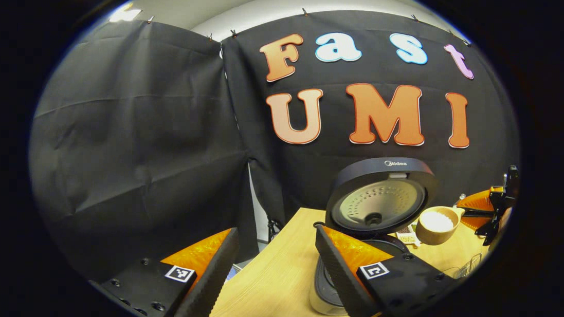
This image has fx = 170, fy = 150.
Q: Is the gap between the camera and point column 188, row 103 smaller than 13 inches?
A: no
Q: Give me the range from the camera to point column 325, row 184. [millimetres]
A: 831
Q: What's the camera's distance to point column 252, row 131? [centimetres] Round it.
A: 98
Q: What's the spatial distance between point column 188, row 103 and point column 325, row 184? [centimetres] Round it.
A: 82
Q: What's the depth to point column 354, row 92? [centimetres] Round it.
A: 63
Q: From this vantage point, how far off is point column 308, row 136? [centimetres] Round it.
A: 80
